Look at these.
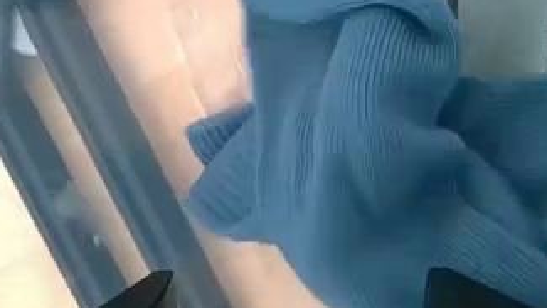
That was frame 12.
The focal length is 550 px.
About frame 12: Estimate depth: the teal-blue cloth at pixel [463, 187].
11.5 cm.
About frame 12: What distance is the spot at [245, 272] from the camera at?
26.3 cm.
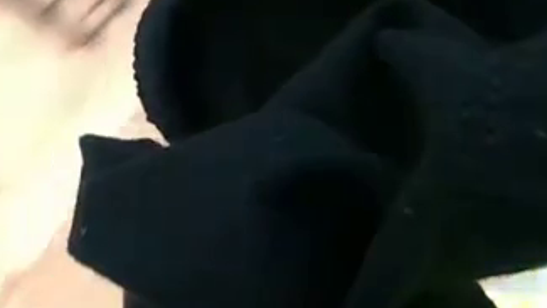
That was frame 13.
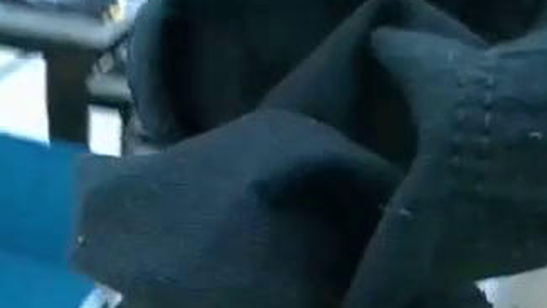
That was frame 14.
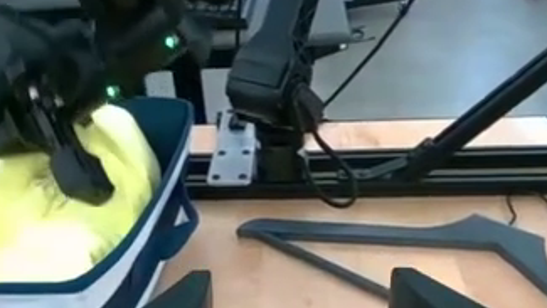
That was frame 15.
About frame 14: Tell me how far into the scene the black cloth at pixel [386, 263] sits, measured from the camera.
7.6 cm.
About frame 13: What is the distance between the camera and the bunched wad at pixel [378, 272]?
8.0 cm.
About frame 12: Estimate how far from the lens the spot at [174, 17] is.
25.3 cm.
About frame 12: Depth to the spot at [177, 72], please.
25.8 cm.
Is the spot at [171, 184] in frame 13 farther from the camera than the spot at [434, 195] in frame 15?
No.
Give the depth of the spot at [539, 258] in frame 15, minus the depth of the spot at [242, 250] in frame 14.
43.2 cm.
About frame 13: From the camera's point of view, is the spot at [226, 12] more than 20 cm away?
No.
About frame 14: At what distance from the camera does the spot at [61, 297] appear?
52.0 cm.
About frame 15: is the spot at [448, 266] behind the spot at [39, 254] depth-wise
Yes.
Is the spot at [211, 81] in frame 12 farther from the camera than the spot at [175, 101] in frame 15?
No.
